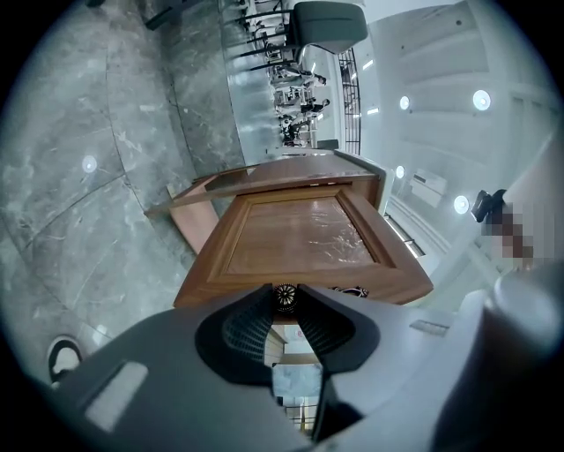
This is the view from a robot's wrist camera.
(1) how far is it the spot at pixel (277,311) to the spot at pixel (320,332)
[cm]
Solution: Approximately 3.1 cm
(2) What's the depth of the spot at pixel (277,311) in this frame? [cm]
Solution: Approximately 7.7 cm
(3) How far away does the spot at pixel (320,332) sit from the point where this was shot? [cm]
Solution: Approximately 5.6 cm
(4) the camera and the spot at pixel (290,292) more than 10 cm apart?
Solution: No
